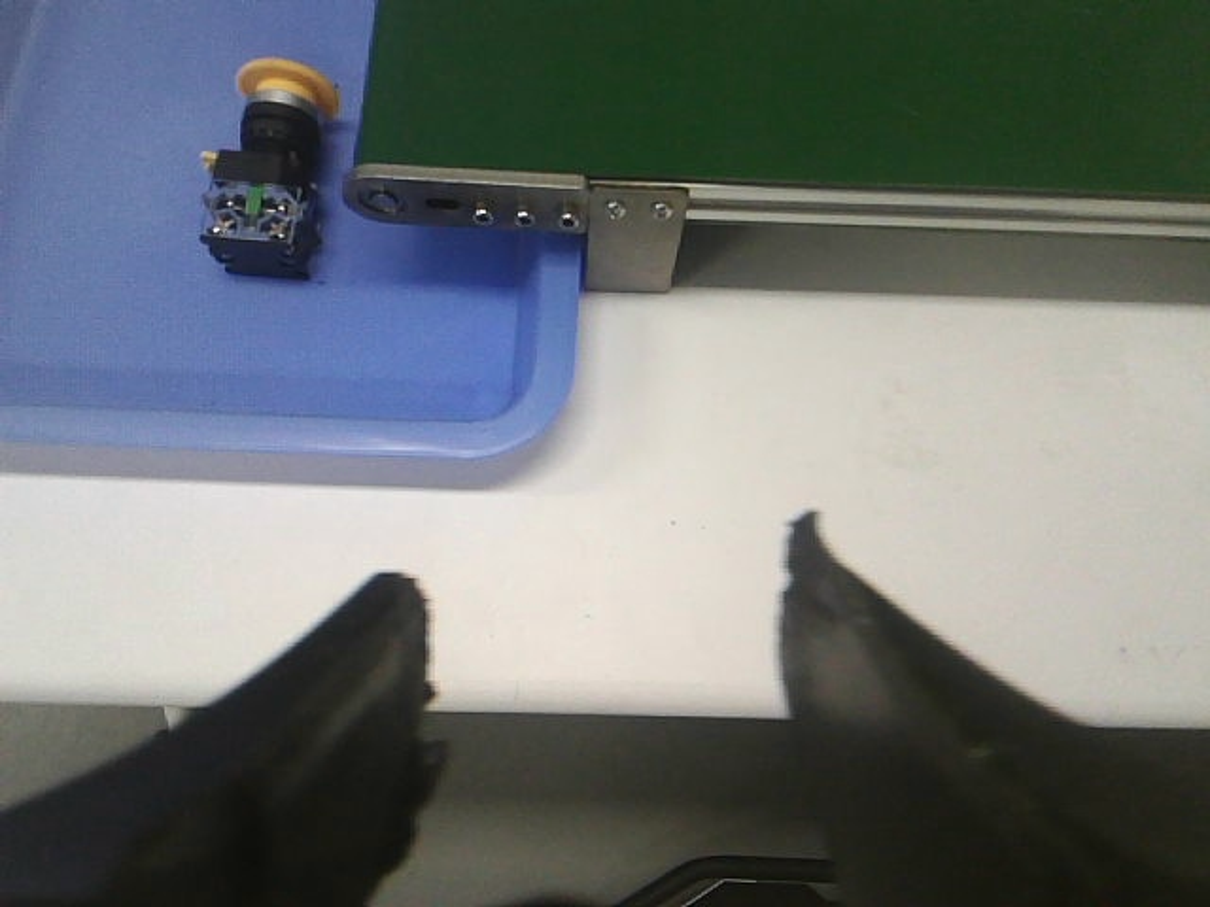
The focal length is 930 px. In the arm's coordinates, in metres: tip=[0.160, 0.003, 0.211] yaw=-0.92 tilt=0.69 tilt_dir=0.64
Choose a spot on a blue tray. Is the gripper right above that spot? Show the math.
Blue tray: at (426, 341)
Spot straight below the gripper: (574, 715)
Offset right in the picture ~ -0.060 m
Offset up in the picture ~ 0.132 m
Picture right, in the arm's axes = (cos(yaw), sin(yaw)) = (cos(-0.92), sin(-0.92)) = (0.606, -0.796)
Picture up, in the arm's axes = (-sin(yaw), cos(yaw)) = (0.796, 0.606)
Move = offset right * picture right + offset up * picture up = -0.060 * (0.606, -0.796) + 0.132 * (0.796, 0.606) = (0.069, 0.128) m
Goal = tip + move = (0.160, 0.003) + (0.069, 0.128) = (0.229, 0.131) m
Length of the move = sqrt(0.069**2 + 0.128**2) = 0.145 m
Lined up (within 0.02 m)? 0.145 >= 0.02, so no
